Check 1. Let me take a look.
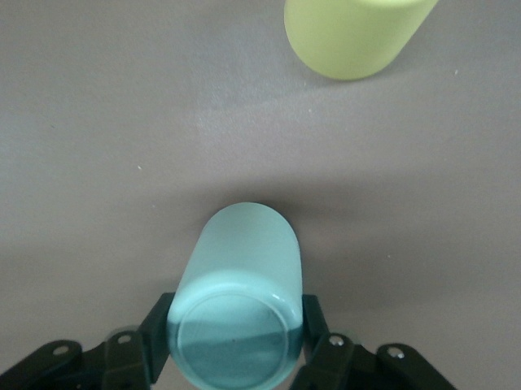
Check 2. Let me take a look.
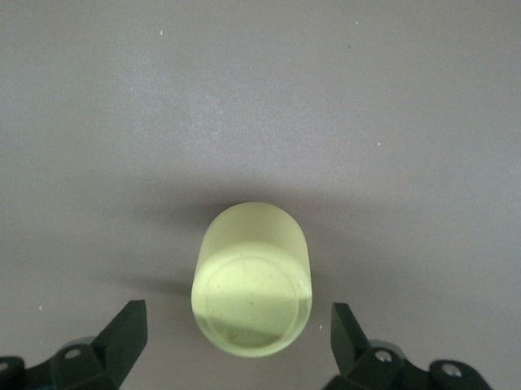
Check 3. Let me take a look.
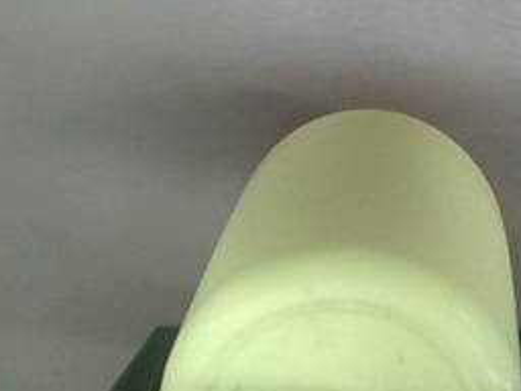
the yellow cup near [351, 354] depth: 12 centimetres
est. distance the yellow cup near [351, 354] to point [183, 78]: 13 centimetres
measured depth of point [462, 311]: 12 centimetres
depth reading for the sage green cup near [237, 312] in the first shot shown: 12 centimetres
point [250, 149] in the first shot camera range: 20 centimetres
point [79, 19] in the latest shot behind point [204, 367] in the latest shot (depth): 11 centimetres
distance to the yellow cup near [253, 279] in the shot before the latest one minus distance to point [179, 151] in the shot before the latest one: -7 centimetres
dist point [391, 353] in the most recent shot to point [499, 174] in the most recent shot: 12 centimetres
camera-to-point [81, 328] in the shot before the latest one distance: 23 centimetres
